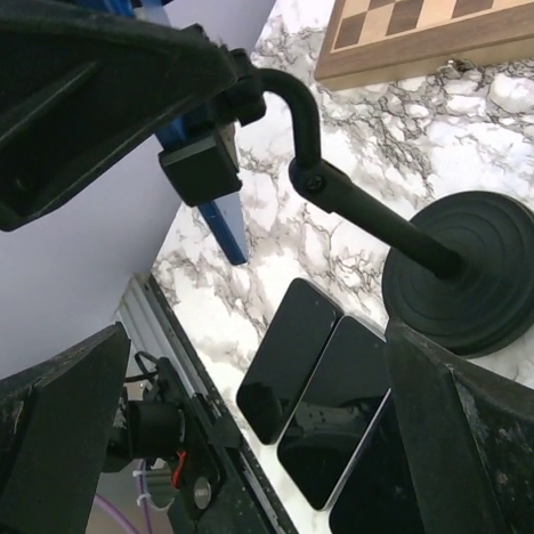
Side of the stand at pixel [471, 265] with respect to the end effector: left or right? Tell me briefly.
Going by the photo, right.
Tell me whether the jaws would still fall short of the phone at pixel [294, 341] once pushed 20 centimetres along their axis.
No
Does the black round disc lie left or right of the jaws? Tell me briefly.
Right.
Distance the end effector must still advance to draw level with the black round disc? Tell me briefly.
Around 7.6 centimetres to go.
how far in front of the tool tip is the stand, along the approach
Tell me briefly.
Roughly 10.3 centimetres.
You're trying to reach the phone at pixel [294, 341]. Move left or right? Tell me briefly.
The phone at pixel [294, 341]? right.
